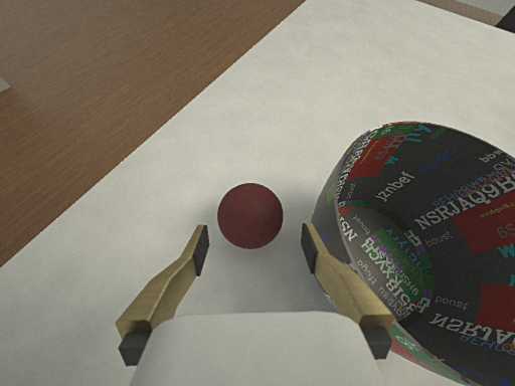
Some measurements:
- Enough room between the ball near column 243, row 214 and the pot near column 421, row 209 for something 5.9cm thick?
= No
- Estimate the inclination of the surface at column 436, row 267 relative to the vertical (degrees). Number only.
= 20
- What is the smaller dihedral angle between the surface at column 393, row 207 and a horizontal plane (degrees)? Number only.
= 71
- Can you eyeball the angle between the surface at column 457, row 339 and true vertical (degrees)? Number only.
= 13
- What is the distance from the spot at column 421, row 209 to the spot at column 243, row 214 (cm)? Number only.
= 21.2
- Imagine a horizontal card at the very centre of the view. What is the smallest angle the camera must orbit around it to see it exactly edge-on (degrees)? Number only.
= 62
